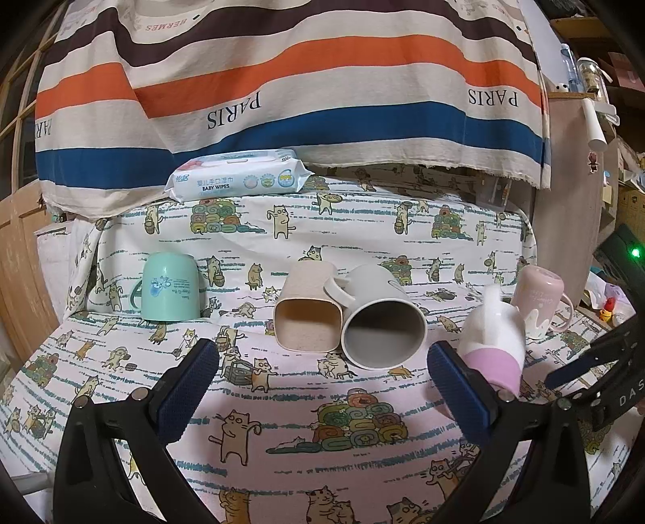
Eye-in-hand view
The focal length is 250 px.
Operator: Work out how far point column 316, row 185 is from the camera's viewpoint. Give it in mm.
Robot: Around 437 mm.
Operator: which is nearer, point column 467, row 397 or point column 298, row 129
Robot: Point column 467, row 397.
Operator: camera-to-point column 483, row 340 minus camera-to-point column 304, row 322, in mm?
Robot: Around -123 mm.
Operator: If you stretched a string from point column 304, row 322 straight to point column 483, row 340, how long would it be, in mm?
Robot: Around 198 mm.
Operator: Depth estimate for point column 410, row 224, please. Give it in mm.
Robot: Around 397 mm.
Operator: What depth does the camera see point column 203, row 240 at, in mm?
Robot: Around 336 mm.
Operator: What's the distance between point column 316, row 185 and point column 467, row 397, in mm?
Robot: Around 425 mm.
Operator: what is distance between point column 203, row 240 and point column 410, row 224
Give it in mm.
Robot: Around 333 mm.
